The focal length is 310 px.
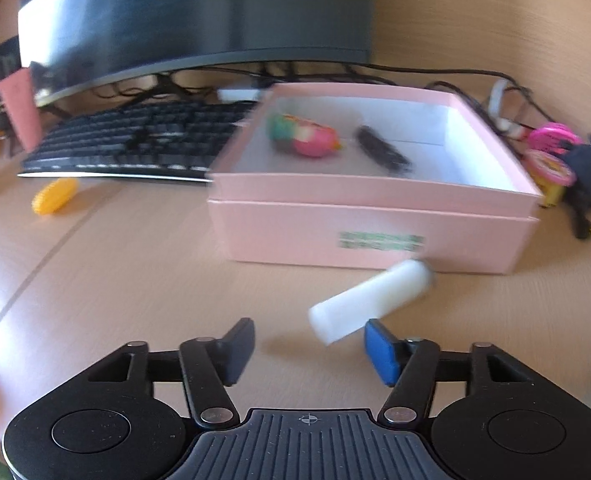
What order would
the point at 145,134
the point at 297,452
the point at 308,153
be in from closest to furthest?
1. the point at 297,452
2. the point at 308,153
3. the point at 145,134

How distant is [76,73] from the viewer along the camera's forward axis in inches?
16.04

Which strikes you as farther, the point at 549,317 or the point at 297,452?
the point at 549,317

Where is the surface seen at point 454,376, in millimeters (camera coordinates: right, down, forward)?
(51, 44, 84)

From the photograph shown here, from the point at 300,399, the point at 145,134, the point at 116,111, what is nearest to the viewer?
the point at 300,399

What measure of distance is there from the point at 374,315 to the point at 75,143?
43.7 centimetres

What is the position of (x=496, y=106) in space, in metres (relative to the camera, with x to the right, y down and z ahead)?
(0.233, -0.159, 0.286)

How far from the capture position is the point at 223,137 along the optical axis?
0.285 meters

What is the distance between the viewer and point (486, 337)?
0.507ft

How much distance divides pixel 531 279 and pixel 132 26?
1.836ft

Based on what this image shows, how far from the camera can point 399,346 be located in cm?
9.9

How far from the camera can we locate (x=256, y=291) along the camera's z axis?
0.193 metres

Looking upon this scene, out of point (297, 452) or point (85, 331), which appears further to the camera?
point (85, 331)

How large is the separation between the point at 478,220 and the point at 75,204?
1.255ft

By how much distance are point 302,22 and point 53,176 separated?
0.387 metres

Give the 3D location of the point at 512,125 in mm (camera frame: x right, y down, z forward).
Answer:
(299, -164, 336)

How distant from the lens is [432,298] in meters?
0.179

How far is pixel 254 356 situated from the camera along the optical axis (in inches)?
6.33

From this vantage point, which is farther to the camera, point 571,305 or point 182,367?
point 571,305

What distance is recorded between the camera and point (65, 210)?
0.284 metres

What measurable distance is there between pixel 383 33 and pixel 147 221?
38.7 centimetres

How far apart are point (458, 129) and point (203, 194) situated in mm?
256

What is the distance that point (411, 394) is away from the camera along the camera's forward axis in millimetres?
68
